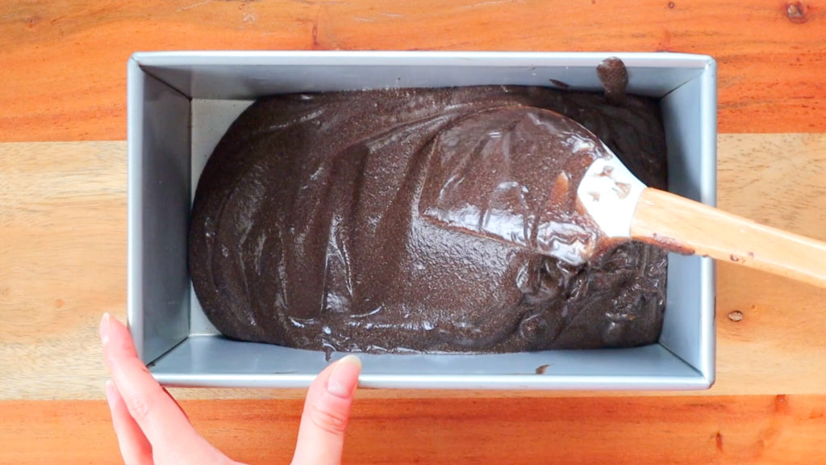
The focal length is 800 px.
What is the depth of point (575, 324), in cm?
34.1
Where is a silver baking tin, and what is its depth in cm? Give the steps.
Position in the image: (235, 80)
Edges: (131, 196), (710, 262)
Apparent size = √((710 − 131)² + (262 − 196)²) = 583 px
Real size ≈ 23.1 cm
Distance = focal length × real size / apparent size = 800 × 23.1 / 583 = 31.7 cm
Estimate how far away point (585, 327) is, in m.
0.341
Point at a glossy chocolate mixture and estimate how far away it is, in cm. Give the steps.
Position in the image: (398, 265)
Edges: (193, 219), (665, 255)
Apparent size = √((665 − 193)² + (255 − 219)²) = 473 px
Real size ≈ 20.2 cm
Distance = focal length × real size / apparent size = 800 × 20.2 / 473 = 34.2 cm
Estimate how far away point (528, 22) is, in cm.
35.6
